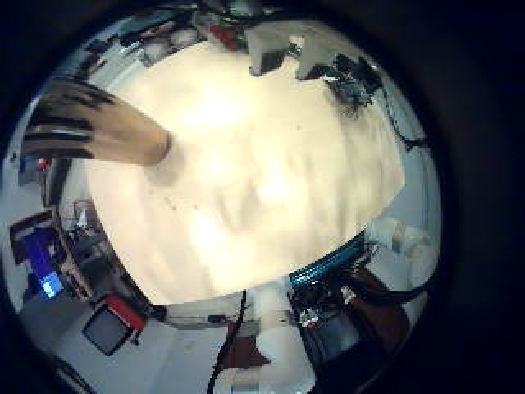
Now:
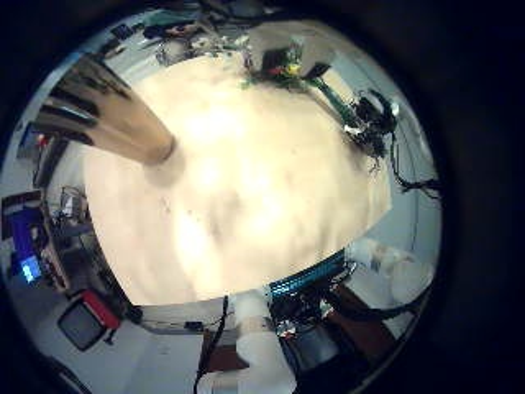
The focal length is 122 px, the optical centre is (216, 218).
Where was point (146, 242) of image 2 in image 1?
[159, 242]
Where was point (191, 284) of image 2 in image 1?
[209, 280]
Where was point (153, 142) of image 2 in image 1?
[148, 142]
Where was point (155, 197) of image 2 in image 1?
[159, 197]
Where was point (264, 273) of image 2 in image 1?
[283, 262]
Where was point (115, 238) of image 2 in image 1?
[129, 243]
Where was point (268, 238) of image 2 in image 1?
[283, 225]
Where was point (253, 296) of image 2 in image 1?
[273, 288]
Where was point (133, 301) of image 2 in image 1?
[153, 301]
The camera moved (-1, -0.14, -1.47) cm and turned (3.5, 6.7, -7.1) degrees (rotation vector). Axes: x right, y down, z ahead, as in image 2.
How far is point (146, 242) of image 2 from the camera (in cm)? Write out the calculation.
Same point in image 1: (159, 242)
Lens distortion: too large to triangulate
Depth ≈ 29.6 cm
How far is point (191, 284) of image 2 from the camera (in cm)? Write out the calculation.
Same point in image 1: (209, 280)
Lens distortion: too large to triangulate
Depth ≈ 31.0 cm
